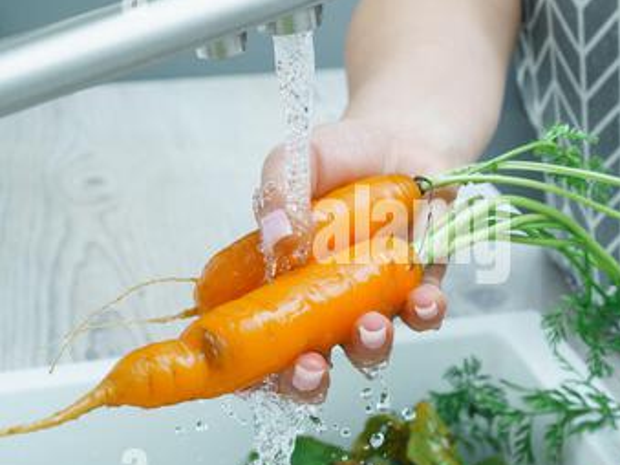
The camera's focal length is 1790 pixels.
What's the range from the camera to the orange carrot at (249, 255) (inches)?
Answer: 30.9
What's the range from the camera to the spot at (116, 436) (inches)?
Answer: 37.7
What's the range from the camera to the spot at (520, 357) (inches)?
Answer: 38.8
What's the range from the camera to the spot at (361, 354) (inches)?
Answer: 30.3
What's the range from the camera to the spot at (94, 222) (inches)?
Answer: 44.6
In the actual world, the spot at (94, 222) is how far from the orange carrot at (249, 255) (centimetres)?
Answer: 37.1
